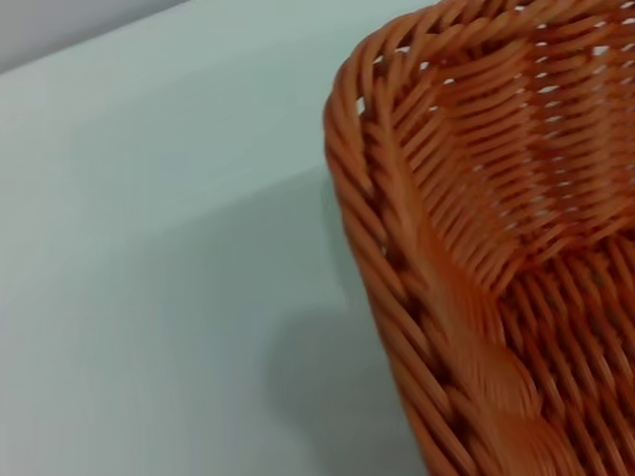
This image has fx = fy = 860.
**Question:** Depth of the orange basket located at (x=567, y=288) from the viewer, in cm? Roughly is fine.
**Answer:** 27cm.

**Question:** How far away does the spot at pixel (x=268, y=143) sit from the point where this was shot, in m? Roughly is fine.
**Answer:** 0.33m.

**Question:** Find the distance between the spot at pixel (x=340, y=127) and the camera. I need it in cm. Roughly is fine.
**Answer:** 20cm.

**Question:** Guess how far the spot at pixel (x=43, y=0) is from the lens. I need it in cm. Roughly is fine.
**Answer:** 35cm.

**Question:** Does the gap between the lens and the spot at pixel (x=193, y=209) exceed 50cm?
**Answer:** No.

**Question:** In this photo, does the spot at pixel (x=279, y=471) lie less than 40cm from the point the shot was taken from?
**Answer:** Yes.

